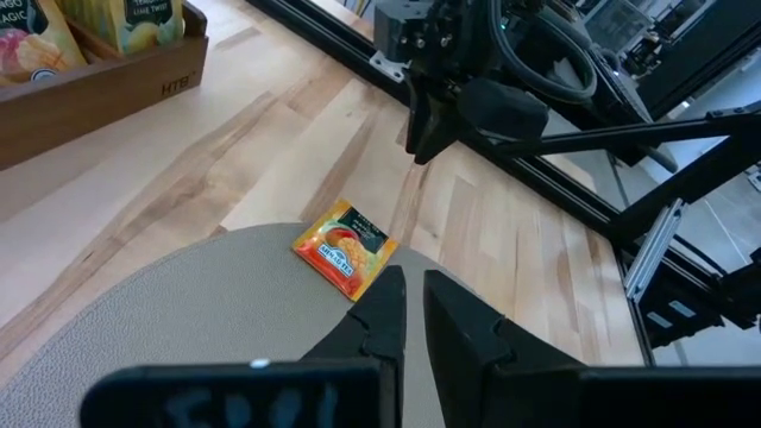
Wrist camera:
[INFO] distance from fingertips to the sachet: 20.9 centimetres
